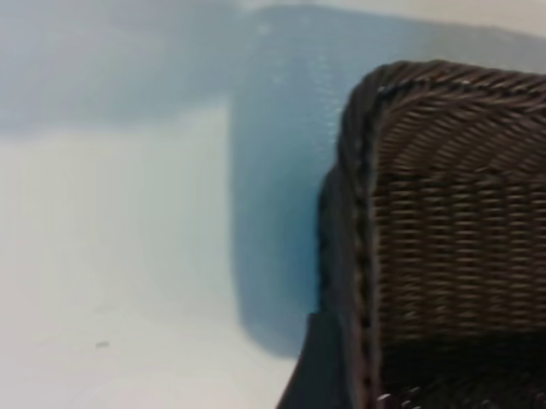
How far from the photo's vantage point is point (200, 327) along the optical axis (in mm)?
240

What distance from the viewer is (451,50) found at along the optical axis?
299 millimetres

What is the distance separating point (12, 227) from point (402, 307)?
0.216 m

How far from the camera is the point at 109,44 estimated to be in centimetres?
22.1

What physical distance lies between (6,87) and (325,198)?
6.74 inches

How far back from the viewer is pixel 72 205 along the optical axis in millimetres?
217

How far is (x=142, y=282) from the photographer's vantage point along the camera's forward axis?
0.751 feet

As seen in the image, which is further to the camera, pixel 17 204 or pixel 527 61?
pixel 527 61

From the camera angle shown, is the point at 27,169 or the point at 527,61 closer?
the point at 27,169

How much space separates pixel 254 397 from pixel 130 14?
8.56 inches

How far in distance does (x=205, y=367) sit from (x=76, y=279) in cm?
8.3

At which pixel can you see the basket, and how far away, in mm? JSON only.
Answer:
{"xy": [444, 214], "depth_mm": 281}

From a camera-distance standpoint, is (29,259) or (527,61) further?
(527,61)

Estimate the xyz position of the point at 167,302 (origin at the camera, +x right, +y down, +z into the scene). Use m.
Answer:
(-0.058, 0.058, 0.234)

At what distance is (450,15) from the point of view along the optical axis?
0.300m

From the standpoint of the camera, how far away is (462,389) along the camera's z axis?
0.276m

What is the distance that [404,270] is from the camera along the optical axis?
0.271 metres

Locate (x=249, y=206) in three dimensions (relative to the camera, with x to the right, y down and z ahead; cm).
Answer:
(-1.6, 0.8, 24.9)
